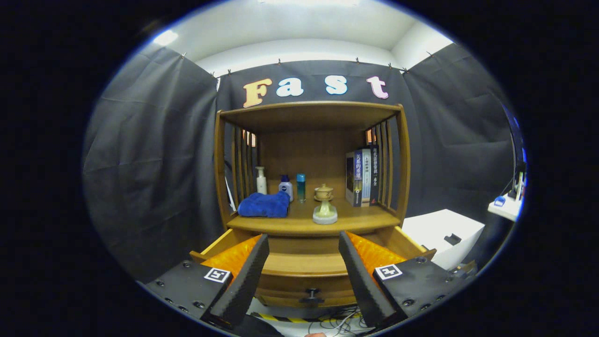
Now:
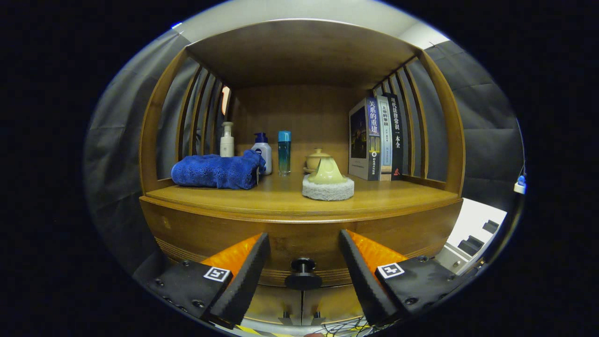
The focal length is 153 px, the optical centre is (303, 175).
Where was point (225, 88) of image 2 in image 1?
[252, 136]
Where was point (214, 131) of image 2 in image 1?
[251, 171]
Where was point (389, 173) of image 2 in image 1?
[368, 202]
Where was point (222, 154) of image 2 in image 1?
[259, 190]
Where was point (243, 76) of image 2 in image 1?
[266, 129]
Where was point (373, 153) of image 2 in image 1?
[357, 191]
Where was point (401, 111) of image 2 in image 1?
[380, 157]
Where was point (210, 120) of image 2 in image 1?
[248, 165]
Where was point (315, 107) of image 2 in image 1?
[321, 151]
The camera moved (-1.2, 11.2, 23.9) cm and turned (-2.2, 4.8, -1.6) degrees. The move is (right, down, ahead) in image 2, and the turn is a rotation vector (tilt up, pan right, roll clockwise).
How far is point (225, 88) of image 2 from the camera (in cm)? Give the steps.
Match in image 1: (252, 136)
Lens distortion: too large to triangulate
Depth by eye ≈ 40.7 cm
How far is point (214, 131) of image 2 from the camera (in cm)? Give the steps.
Match in image 1: (251, 171)
Lens distortion: too large to triangulate
Depth by eye ≈ 38.8 cm
